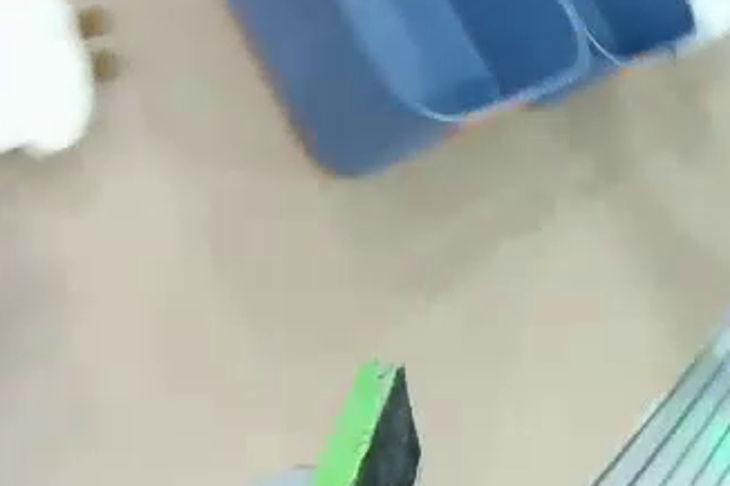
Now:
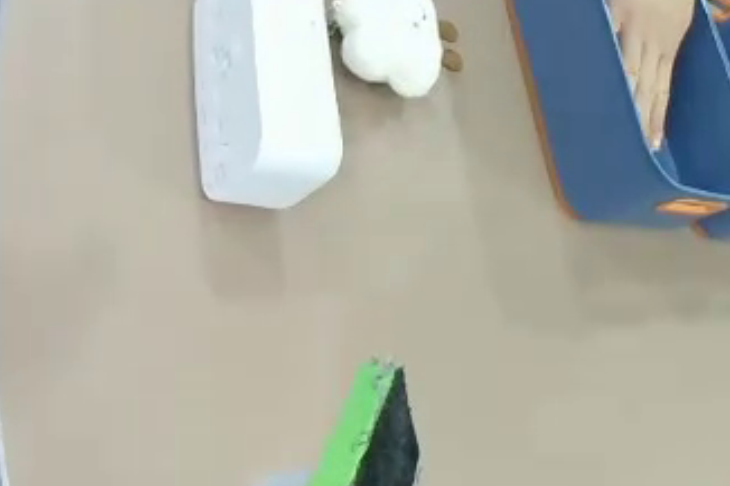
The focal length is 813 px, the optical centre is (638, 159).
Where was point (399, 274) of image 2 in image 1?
[126, 384]
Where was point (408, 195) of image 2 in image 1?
[106, 271]
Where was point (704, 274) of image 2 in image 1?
[537, 158]
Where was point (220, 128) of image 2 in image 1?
out of view
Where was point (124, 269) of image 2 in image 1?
out of view
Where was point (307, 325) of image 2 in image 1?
out of view
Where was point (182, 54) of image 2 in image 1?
out of view
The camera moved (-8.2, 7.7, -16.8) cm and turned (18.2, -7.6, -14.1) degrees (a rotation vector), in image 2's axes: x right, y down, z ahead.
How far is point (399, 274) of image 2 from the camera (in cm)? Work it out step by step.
In image 1: (126, 384)
Lens distortion: too large to triangulate
Depth by eye ≈ 47.3 cm
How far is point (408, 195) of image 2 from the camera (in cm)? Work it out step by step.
In image 1: (106, 271)
Lens distortion: too large to triangulate
Depth by eye ≈ 50.4 cm
